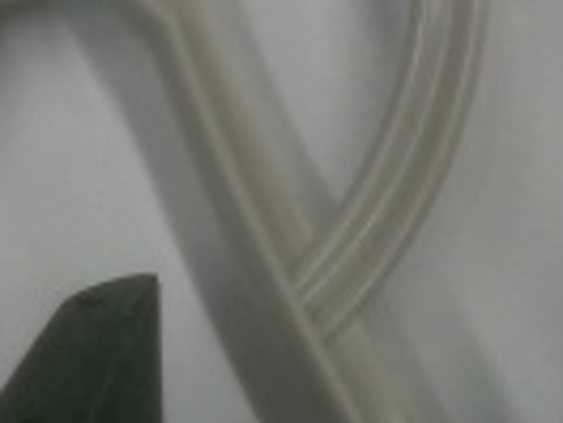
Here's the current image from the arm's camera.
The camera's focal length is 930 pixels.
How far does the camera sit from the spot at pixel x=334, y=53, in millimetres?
~137 mm
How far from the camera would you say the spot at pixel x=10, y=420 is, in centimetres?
~6.7 cm
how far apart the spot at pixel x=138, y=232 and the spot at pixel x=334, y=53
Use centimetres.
~3.9 cm
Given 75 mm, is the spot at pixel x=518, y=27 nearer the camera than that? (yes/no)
No
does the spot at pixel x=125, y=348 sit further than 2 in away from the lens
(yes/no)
Yes
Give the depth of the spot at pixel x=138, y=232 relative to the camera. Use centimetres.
~12.5 cm
